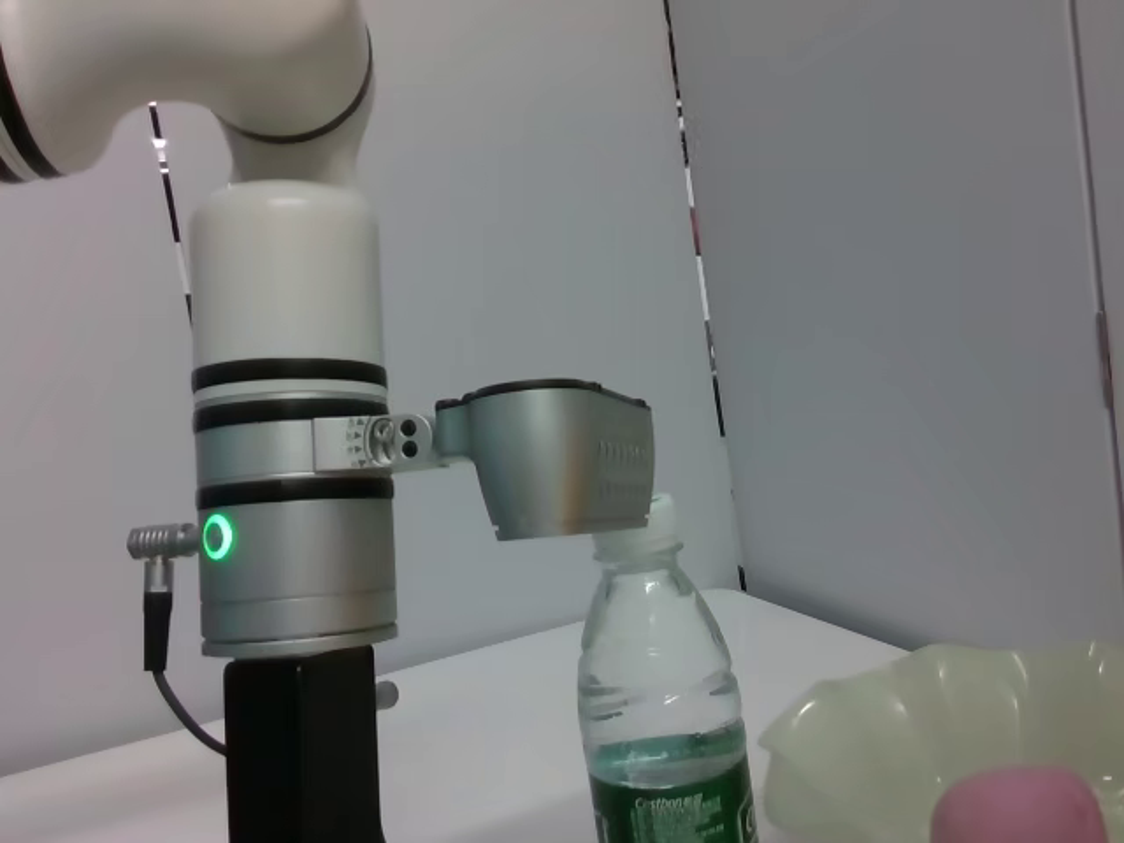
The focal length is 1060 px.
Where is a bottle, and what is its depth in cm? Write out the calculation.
Location: (657, 685)
Opposite edges: (579, 687), (730, 665)
Apparent size = √((730 - 579)² + (687 - 665)²) = 153 px
Actual size ≈ 5.5 cm
Distance from the camera = focal length × actual size / apparent size = 1060 × 5.5 / 153 = 38.1 cm
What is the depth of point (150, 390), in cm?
74.9
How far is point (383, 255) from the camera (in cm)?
80.0
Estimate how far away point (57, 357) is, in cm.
72.7
